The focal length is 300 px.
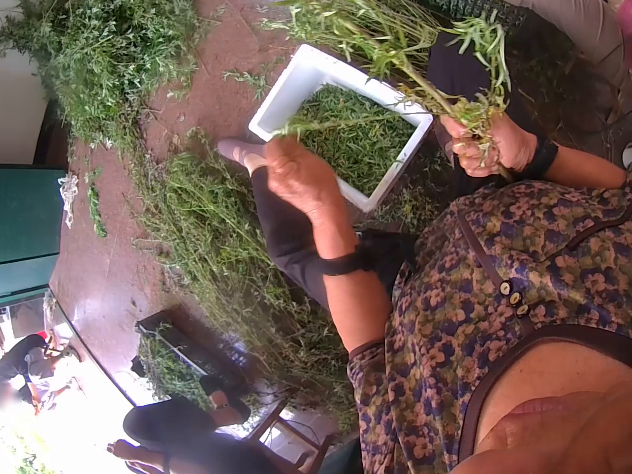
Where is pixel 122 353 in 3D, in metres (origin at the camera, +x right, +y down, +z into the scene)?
(-1.174, 0.762, 1.488)

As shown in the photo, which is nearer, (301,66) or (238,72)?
(301,66)

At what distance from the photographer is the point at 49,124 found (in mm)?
1445

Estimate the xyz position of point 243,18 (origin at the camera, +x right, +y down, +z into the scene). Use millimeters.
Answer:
(-288, -871, 954)

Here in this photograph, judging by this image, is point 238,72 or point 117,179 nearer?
point 238,72

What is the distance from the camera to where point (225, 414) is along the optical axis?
3.074 feet

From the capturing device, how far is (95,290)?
1.48 metres

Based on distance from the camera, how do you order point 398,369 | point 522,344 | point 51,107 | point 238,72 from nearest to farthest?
point 522,344 < point 398,369 < point 238,72 < point 51,107

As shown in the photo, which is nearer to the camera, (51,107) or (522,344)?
(522,344)

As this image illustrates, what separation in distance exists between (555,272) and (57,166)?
7.982 feet

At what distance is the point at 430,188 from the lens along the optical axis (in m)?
0.85

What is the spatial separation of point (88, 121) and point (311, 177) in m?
1.69

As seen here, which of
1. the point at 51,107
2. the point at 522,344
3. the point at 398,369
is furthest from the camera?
the point at 51,107

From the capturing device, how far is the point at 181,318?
123.7 cm

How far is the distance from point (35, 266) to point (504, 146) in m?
3.08

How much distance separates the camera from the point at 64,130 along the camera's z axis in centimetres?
139.3

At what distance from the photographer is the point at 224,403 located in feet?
3.16

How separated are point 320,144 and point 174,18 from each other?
996 mm

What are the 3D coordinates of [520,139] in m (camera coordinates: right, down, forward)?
(0.233, -0.102, 0.270)

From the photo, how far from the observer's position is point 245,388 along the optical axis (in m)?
1.16

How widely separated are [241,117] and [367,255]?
2.499 ft

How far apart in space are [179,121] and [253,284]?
756mm

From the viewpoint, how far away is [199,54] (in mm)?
1032
